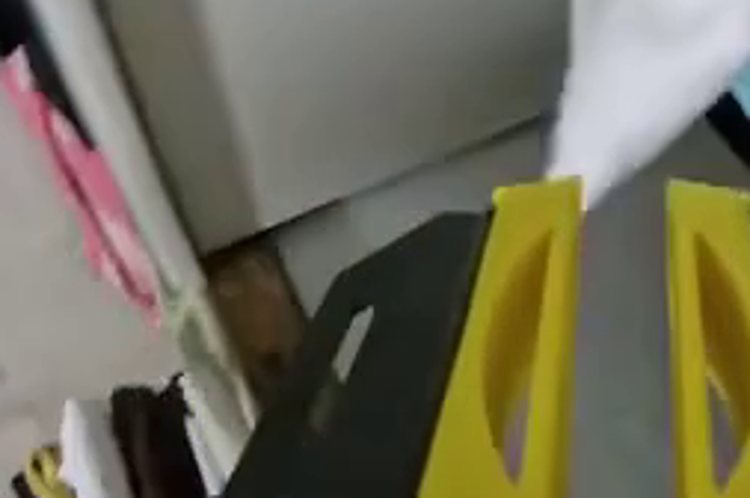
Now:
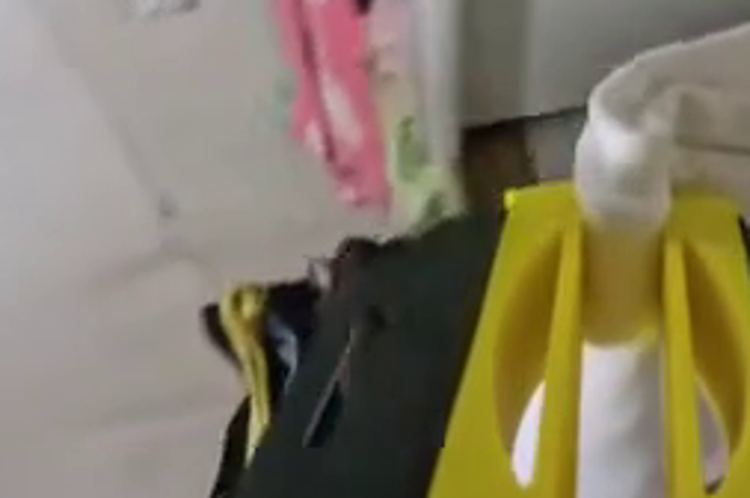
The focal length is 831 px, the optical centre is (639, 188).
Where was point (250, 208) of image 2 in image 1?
[78, 348]
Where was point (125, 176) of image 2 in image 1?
out of view
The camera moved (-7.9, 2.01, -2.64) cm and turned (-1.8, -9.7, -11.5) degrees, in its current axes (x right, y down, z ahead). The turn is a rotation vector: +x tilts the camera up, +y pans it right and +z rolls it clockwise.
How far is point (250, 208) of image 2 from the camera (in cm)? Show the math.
In image 1: (78, 348)
Lens distortion: too large to triangulate
Depth by eye ≈ 131.4 cm
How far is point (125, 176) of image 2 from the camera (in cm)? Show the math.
In image 1: out of view, so can't triangulate
Depth by eye ≈ 114.4 cm
